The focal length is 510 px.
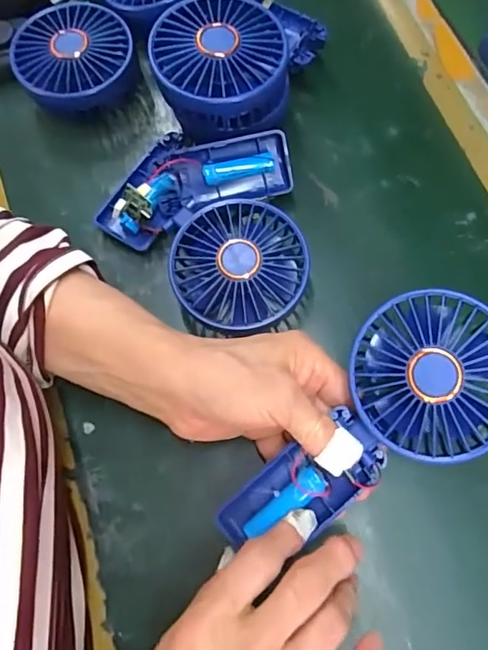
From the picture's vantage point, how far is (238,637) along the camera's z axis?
23.9 cm

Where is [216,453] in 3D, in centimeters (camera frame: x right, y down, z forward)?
(-1.6, 8.0, 34.0)

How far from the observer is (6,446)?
0.233 meters

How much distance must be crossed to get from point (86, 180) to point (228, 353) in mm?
216

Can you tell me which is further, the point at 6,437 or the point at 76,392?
the point at 76,392

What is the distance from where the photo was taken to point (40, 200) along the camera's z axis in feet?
1.306

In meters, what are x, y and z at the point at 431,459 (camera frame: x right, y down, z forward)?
(0.094, 0.067, 0.255)

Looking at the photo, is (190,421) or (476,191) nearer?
(190,421)

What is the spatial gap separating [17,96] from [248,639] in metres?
0.410

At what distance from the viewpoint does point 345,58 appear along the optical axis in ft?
1.357

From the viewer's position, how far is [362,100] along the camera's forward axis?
395 mm

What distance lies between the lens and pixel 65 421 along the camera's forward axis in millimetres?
343

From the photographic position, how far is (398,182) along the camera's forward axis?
37.1 cm

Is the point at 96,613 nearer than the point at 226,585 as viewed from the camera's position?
No

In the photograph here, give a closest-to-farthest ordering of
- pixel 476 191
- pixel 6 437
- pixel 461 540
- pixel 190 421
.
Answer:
pixel 6 437 < pixel 190 421 < pixel 461 540 < pixel 476 191

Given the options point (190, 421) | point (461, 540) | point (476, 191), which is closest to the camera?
point (190, 421)

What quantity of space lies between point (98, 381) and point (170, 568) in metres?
0.123

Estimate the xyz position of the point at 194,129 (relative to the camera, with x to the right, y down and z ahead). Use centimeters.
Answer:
(-3.6, -14.5, 36.7)

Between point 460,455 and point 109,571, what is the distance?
21.2cm

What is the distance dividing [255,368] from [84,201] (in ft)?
0.706

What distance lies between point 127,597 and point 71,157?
0.308 metres

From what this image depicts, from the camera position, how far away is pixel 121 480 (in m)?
0.338

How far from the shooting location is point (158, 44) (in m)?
0.310
